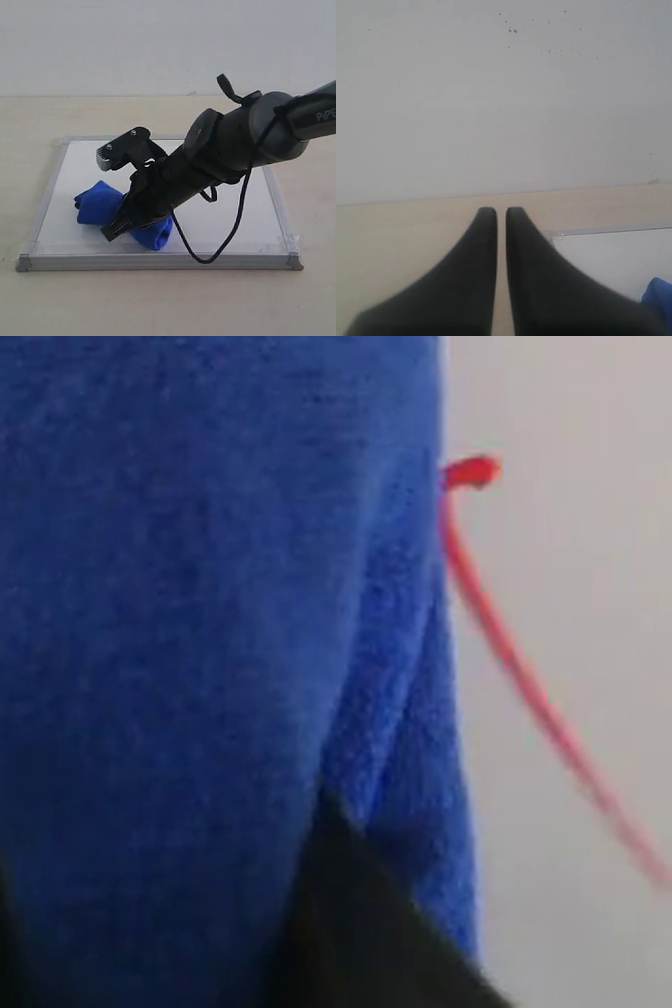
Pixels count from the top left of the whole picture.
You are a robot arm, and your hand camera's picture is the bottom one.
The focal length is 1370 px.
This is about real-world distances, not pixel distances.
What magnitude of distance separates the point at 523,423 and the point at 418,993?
8.1 cm

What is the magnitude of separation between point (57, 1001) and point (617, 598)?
80 millimetres

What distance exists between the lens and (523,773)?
0.140 metres

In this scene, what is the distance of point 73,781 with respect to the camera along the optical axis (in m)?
0.087

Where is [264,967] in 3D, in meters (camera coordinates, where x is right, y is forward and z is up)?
(-0.004, 0.086, -0.018)

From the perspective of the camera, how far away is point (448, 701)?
0.434 ft

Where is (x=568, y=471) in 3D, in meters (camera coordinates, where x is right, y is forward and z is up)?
(0.024, 0.144, 0.021)

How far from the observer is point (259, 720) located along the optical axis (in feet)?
0.291

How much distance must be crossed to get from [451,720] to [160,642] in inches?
1.99

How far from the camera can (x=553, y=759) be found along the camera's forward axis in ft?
0.461

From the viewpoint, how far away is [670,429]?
0.474 ft

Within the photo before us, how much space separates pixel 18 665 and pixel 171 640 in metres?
0.010

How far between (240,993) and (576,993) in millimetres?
62

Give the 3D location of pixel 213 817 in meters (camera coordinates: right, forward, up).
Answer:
(-0.008, 0.088, -0.009)

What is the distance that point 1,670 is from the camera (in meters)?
0.089

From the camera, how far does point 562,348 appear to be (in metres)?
0.145

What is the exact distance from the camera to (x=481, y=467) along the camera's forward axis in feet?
0.464

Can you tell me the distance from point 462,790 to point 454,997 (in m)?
0.058
